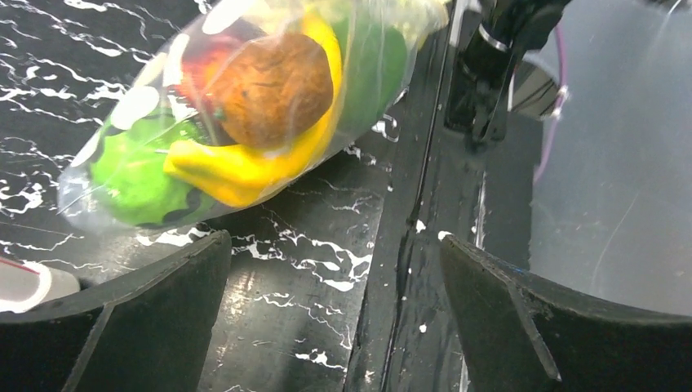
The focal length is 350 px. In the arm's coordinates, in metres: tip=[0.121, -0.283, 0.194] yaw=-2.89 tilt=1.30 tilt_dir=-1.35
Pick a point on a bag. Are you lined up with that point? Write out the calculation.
Bag: pixel (146, 106)
Going straight down, the gripper lands at: (313, 303)
Offset right in the image ~ -0.101 m
Offset up in the image ~ 0.079 m
Image right, in the arm's axes = (cos(yaw), sin(yaw)) = (cos(-2.89), sin(-2.89)) = (-0.969, -0.249)
Image up, in the arm's axes = (-sin(yaw), cos(yaw)) = (0.249, -0.969)
Move = offset right * image right + offset up * image up = -0.101 * (-0.969, -0.249) + 0.079 * (0.249, -0.969) = (0.118, -0.051) m
Goal = tip + move = (0.121, -0.283) + (0.118, -0.051) = (0.239, -0.334) m
Distance to move = sqrt(0.118**2 + (-0.051)**2) = 0.129 m
Lined up (within 0.02 m)? 0.129 >= 0.02, so no
